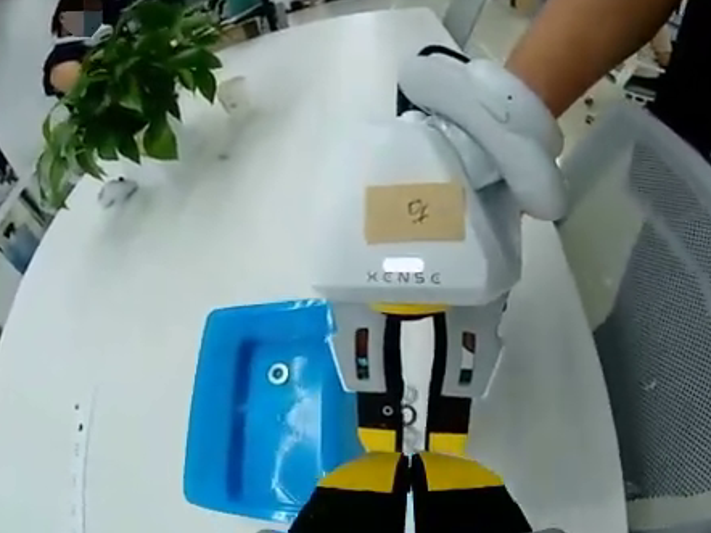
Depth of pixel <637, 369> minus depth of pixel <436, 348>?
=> around 8.0 cm
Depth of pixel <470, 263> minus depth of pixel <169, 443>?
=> around -19.0 cm
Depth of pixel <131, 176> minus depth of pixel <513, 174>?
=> around 56.8 cm
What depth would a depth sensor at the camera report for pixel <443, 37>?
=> around 83.2 cm
